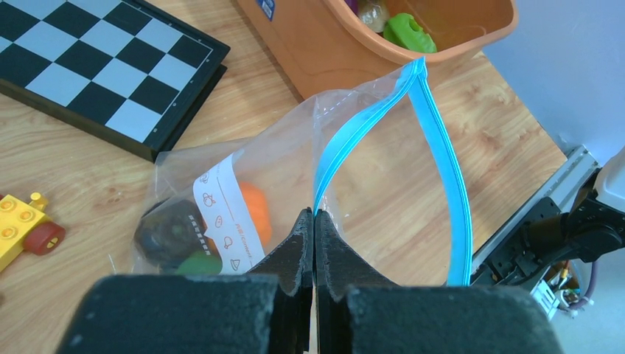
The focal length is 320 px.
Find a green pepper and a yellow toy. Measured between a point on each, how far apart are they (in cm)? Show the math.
Green pepper: pixel (404, 33), depth ~ 46.4 cm
Yellow toy: pixel (31, 234), depth ~ 25.2 cm
Offset in the image plane ~ 44.0 cm
Depth offset = 46.4 - 25.2 = 21.2 cm
Total distance = sqrt(offset in the image plane**2 + depth offset**2) = sqrt(44.0**2 + 21.2**2) = 48.8 cm
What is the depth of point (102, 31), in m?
0.325
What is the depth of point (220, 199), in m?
0.227
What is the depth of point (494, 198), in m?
0.491
